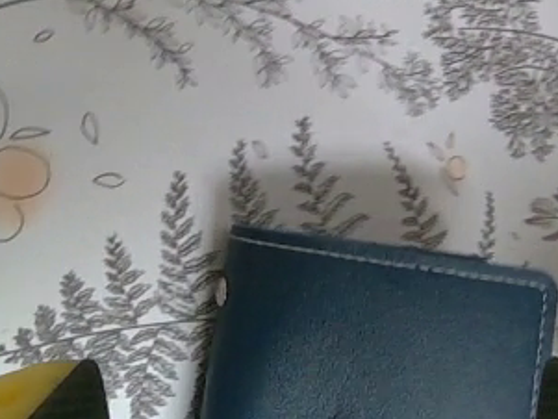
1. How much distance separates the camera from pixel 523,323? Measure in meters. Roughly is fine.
About 0.17m
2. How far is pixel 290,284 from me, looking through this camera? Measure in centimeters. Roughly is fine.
About 16cm
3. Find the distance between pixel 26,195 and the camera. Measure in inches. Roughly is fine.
About 6in
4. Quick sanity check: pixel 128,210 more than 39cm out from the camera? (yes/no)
No
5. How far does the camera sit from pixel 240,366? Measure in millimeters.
About 164mm
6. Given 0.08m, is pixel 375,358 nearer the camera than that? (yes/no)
No
